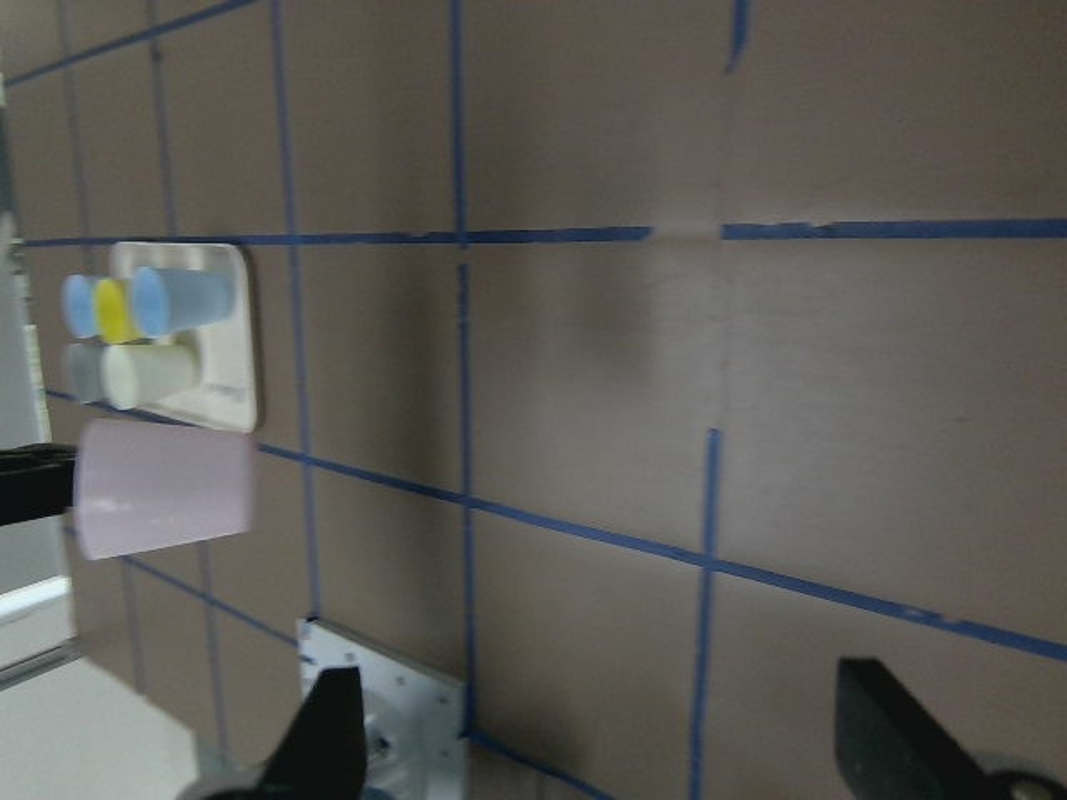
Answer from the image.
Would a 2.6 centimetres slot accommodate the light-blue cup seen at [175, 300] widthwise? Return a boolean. False
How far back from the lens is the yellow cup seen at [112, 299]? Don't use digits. Ninety centimetres
